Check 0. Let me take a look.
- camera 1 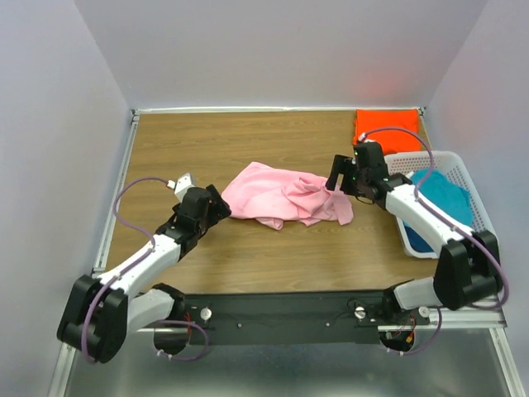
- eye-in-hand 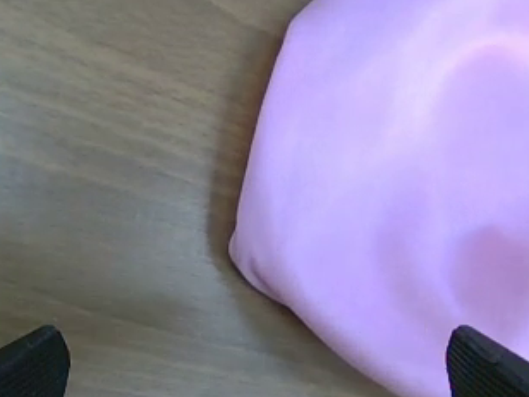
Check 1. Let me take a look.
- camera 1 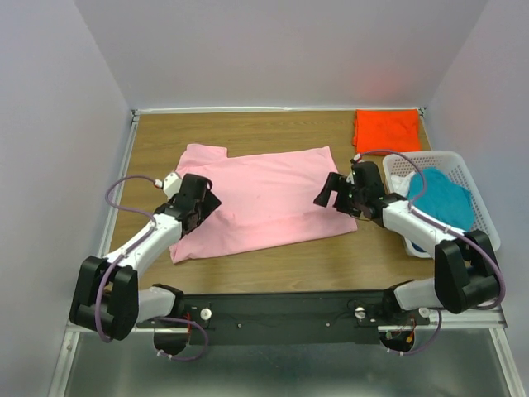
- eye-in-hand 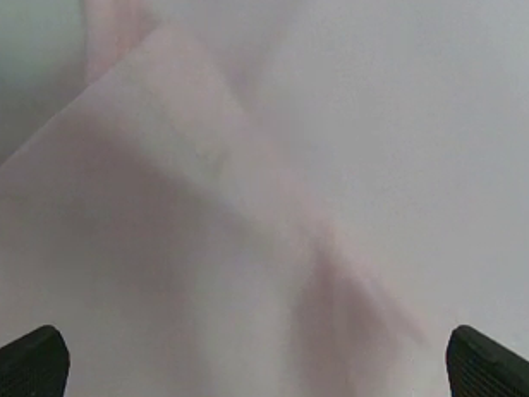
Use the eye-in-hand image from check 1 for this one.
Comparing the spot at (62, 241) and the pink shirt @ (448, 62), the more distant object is the pink shirt @ (448, 62).
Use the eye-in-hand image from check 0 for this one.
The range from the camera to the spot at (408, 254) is 226 mm.
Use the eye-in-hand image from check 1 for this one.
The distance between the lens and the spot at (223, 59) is 186 mm.
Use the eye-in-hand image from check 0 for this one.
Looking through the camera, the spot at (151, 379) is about 206 mm away.
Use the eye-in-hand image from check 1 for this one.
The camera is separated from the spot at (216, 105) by 188 mm.
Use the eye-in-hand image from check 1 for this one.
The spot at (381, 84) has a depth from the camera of 202 mm.
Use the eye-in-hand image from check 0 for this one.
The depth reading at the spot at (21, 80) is 196 mm.
